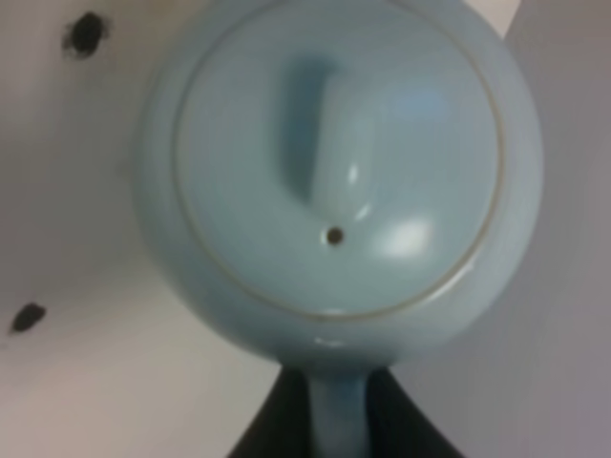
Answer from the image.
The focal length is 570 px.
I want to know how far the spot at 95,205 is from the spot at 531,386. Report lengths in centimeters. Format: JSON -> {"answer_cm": 31.6}
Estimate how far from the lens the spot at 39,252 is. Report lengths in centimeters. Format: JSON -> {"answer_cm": 17.1}
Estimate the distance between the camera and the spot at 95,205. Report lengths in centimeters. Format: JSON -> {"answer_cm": 17.6}
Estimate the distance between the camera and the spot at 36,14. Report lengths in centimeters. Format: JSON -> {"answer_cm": 13.9}
